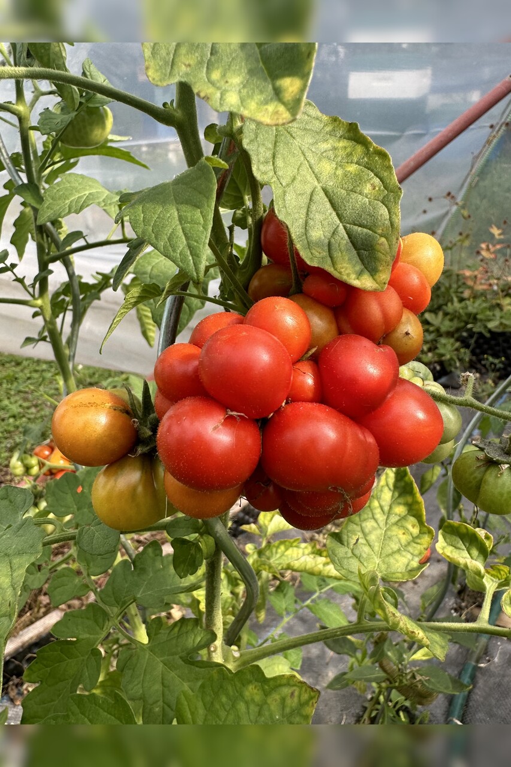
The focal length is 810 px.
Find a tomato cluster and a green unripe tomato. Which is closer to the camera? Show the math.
Tomato cluster: pixel (295, 396), depth ~ 34.0 cm
Green unripe tomato: pixel (86, 126), depth ~ 63.3 cm
Depths: 34.0 < 63.3
Closer: tomato cluster
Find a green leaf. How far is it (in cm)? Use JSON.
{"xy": [331, 193], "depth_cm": 32.5}
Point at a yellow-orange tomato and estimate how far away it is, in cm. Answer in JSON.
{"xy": [93, 427], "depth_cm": 39.0}
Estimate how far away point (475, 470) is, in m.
0.504
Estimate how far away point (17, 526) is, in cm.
42.7
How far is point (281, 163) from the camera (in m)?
0.324
